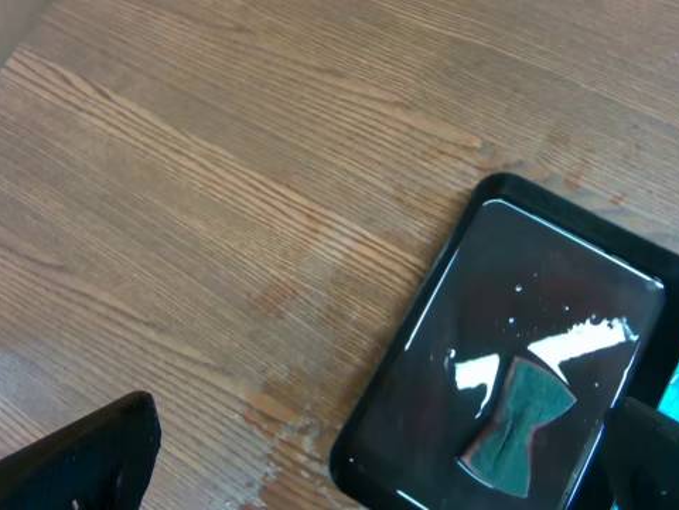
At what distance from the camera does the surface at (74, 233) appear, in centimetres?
44.8 centimetres
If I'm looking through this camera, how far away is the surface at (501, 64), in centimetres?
41.4 centimetres
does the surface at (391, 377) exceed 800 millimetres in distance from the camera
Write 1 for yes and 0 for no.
0
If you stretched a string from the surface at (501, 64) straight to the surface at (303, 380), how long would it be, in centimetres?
33.5 centimetres
